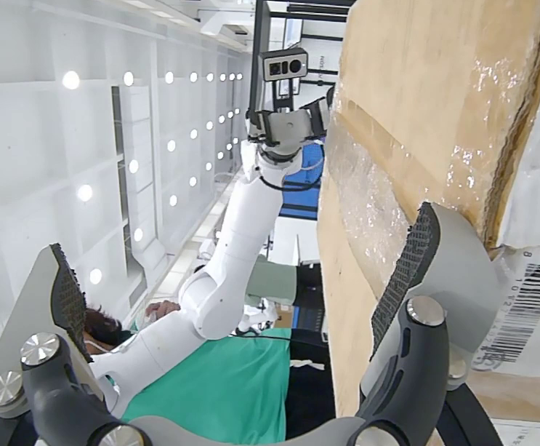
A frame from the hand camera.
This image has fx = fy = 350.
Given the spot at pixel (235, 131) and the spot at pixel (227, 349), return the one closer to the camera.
the spot at pixel (227, 349)

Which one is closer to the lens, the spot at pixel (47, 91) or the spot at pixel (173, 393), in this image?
the spot at pixel (173, 393)

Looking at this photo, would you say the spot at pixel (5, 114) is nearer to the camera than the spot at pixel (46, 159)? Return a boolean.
true

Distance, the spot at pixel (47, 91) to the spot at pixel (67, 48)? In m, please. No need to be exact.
0.6 meters

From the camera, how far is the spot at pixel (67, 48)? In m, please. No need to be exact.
4.1 meters

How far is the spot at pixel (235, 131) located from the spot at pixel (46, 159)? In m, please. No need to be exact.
3.7 meters

